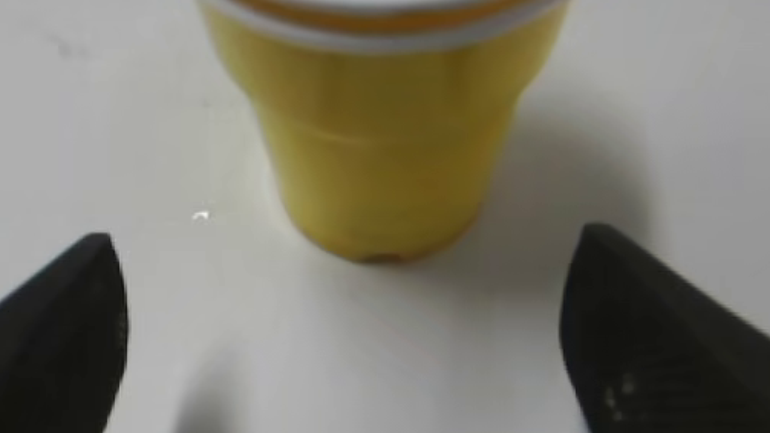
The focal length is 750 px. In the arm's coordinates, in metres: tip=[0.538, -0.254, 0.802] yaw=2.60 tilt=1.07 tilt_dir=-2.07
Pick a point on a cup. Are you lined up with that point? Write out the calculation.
Cup: at (383, 104)
Spot straight below the gripper: (356, 357)
Gap right in the image ≈ 0.007 m
Gap up in the image ≈ 0.010 m
Image right, in the arm's axes = (cos(yaw), sin(yaw)) = (cos(2.60), sin(2.60)) = (-0.857, 0.516)
Image up, in the arm's axes = (-sin(yaw), cos(yaw)) = (-0.516, -0.857)
Move = gap right * image right + gap up * image up = 0.007 * (-0.857, 0.516) + 0.010 * (-0.516, -0.857) = (-0.011, -0.005) m
Target = tip + move = (0.538, -0.254) + (-0.011, -0.005) = (0.527, -0.259) m
Distance to move = sqrt((-0.011)^2 + (-0.005)^2) = 0.012 m
Lined up (within 0.02 m)? 0.012 < 0.02, so yes
